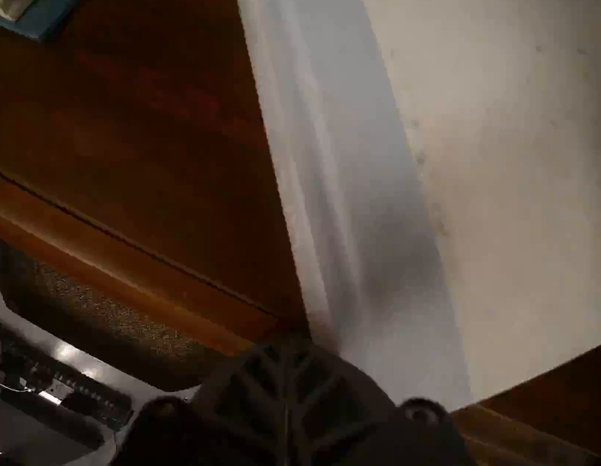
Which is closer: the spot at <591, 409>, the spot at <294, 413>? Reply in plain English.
The closer one is the spot at <294, 413>.
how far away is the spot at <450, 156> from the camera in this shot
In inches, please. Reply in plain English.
It's 5 in away.
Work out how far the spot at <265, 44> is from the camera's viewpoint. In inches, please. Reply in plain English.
Close to 5 in.
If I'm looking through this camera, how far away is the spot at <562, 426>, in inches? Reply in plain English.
Maybe 5 in.
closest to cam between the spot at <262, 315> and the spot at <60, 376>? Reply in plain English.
The nearer one is the spot at <262, 315>.
